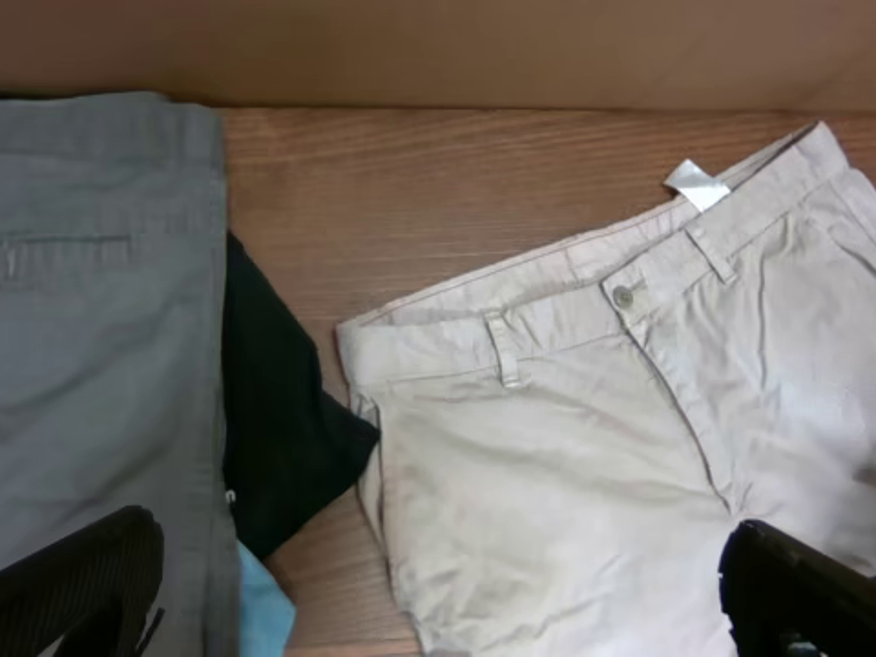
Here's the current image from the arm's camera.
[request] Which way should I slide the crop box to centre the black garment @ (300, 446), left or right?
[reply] Left
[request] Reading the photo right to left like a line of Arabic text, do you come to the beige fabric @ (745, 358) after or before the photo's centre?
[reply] Before
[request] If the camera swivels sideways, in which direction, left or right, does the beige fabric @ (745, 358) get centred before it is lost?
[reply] Right
